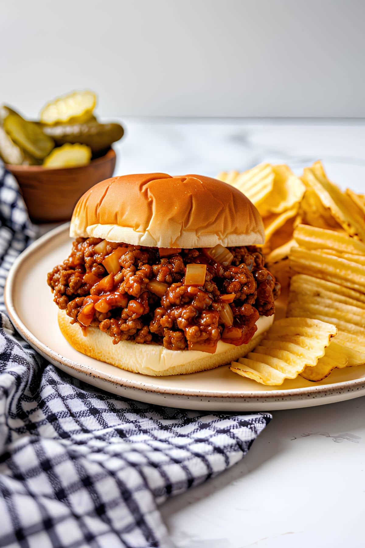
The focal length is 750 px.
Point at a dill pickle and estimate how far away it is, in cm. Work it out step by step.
Pixel: (86, 134)
Edges: (44, 132), (122, 136)
Size in pixels = sqrt((122 - 44)**2 + (136 - 132)**2) = 78 px
Physical size ~ 6.6 cm
Distance from the camera = focal length * physical size / size in pixels = 750 * 6.6 / 78 = 63.5 cm
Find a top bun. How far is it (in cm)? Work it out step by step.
Pixel: (166, 212)
Edges: (74, 209), (260, 217)
Size in pixels = sqrt((260 - 74)**2 + (217 - 209)**2) = 186 px
Physical size ~ 10.1 cm
Distance from the camera = focal length * physical size / size in pixels = 750 * 10.1 / 186 = 40.7 cm
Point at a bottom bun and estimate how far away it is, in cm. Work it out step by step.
Pixel: (153, 353)
Edges: (66, 340), (257, 344)
Size in pixels = sqrt((257 - 66)**2 + (344 - 340)**2) = 191 px
Physical size ~ 10.2 cm
Distance from the camera = focal length * physical size / size in pixels = 750 * 10.2 / 191 = 40.1 cm
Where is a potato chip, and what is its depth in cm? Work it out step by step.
Pixel: (287, 355)
Edges: (241, 375), (332, 325)
Size in pixels = sqrt((332 - 241)**2 + (375 - 325)**2) = 104 px
Physical size ~ 5.4 cm
Distance from the camera = focal length * physical size / size in pixels = 750 * 5.4 / 104 = 38.9 cm
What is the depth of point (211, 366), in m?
0.40
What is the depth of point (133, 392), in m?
0.38
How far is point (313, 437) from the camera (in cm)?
36.6
